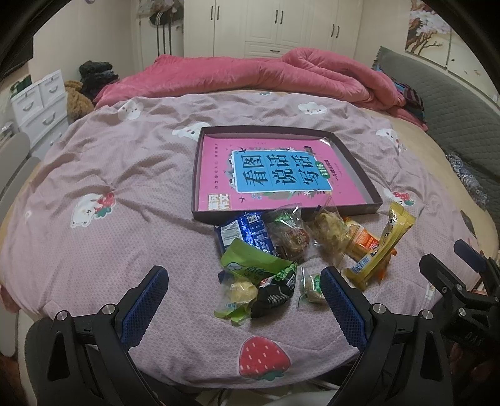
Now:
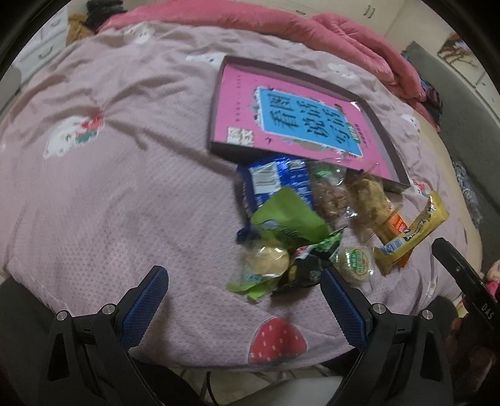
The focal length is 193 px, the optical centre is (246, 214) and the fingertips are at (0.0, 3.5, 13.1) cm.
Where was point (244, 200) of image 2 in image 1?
[220, 251]
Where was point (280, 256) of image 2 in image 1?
[247, 287]
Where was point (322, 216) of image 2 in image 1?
[286, 253]
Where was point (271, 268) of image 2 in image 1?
[242, 297]
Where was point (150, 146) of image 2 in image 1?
[152, 219]
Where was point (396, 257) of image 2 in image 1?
[365, 273]
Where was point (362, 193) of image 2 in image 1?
[322, 226]
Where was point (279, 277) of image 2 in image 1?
[249, 303]
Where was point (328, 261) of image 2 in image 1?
[287, 287]
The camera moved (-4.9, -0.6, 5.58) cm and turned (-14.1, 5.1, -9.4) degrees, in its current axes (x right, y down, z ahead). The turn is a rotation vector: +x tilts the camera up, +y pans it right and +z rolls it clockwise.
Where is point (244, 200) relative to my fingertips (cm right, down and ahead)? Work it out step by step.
Same point in image 1: (220, 251)
Lens distortion: small
Corrected for the turn = (220, 251) rotated by (14.1, -5.1, 9.4) degrees = (201, 197)
Shift in x = 201 − 244 = -43 px
Pixels from centre = 201 − 246 = -45 px
Depth = (focal length × move right − pixels from centre × move ahead) ÷ shift = (193 × (-4.9) − (-45) × 5.58) ÷ (-43) = (-945.7 − (-251.1)) ÷ (-43) = -694.6 ÷ (-43) = 16.2 cm
Right of the camera = (x − centre x) × depth ÷ focal length = (244 − 246) × 16.2 ÷ 193 = -0.2 cm
Down from the camera = (y − centre y) × depth ÷ focal length = (200 − 214) × 16.2 ÷ 193 = -1.2 cm
From the fingertips = (right, down, depth) − fingertips = (-0.2, -1.2, 16.2) − (0.0, 3.5, 13.1) = (-0.2, -4.7, 3.1) cm
Would closing now pinch that exact spot? no
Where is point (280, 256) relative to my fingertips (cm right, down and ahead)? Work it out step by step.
Same point in image 1: (247, 287)
Lens distortion: small
Corrected for the turn = (247, 287) rotated by (14.1, -5.1, 9.4) degrees = (223, 235)
Shift in x = 223 − 280 = -57 px
Pixels from centre = 223 − 246 = -23 px
Depth = (focal length × move right − pixels from centre × move ahead) ÷ shift = (193 × (-4.9) − (-23) × 5.58) ÷ (-57) = (-945.7 − (-128.34)) ÷ (-57) = -817.36 ÷ (-57) = 14.3 cm
Right of the camera ≈ 2.6 cm
Down from the camera ≈ 3.3 cm
From the fingertips = (right, down, depth) − fingertips = (2.6, 3.3, 14.3) − (0.0, 3.5, 13.1) = (2.6, -0.2, 1.2) cm
Would closing now pinch that exact spot? maybe
